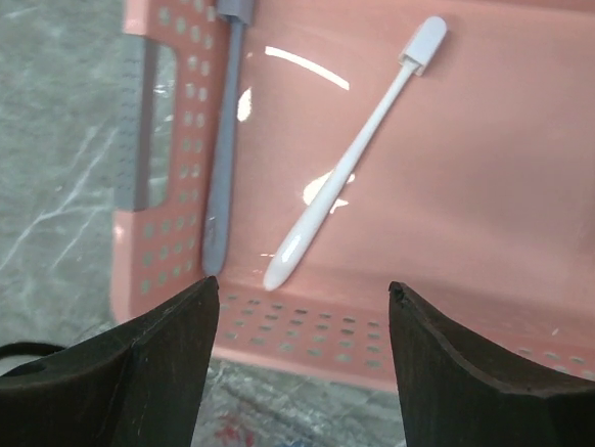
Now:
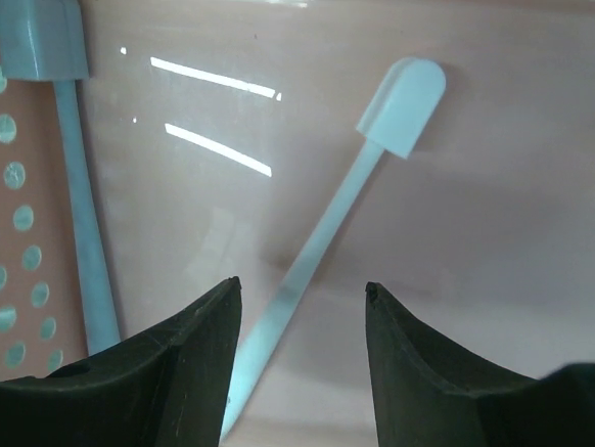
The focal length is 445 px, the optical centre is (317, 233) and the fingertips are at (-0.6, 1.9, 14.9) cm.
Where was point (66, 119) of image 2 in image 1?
[234, 47]
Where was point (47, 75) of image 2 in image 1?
[240, 13]
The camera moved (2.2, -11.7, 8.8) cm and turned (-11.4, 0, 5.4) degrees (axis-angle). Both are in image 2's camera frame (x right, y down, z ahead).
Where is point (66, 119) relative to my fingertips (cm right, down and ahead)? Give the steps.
In image 1: (234, 47)
Lens distortion: small
With the camera's turn undone = (234, 47) rotated by (11.4, 0, -5.4) degrees = (201, -58)
Shift in y = -58 - 119 = -177 px
Pixels from centre = -58 - 233 = -291 px
Depth = (focal length * move down - pixels from centre * move ahead) / shift = (445 * (-11.7) - (-291) * 8.8) / (-177) = (-5206.5 - (-2560.8)) / (-177) = -2645.7 / (-177) = 14.9 cm
Right of the camera = (x - centre x) * depth / focal length = (66 - 317) * 14.9 / 445 = -8.4 cm
Down from the camera = (y - centre y) * depth / focal length = (119 - 233) * 14.9 / 445 = -3.8 cm
From the fingertips = (right, down, depth) - fingertips = (-8.4, -3.8, 14.9) - (-0.6, 1.9, 14.9) = (-7.8, -5.7, 0.0) cm
Between the fingers? no
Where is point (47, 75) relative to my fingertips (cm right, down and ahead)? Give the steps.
In image 1: (240, 13)
Lens distortion: small
With the camera's turn undone = (240, 13) rotated by (11.4, 0, -5.4) degrees = (202, -101)
Shift in y = -101 - 75 = -176 px
Pixels from centre = -101 - 233 = -334 px
Depth = (focal length * move down - pixels from centre * move ahead) / shift = (445 * (-11.7) - (-334) * 8.8) / (-176) = (-5206.5 - (-2939.2)) / (-176) = -2267.3 / (-176) = 12.9 cm
Right of the camera = (x - centre x) * depth / focal length = (47 - 317) * 12.9 / 445 = -7.8 cm
Down from the camera = (y - centre y) * depth / focal length = (75 - 233) * 12.9 / 445 = -4.6 cm
From the fingertips = (right, down, depth) - fingertips = (-7.8, -4.6, 12.9) - (-0.6, 1.9, 14.9) = (-7.2, -6.5, -2.0) cm
Between the fingers? no
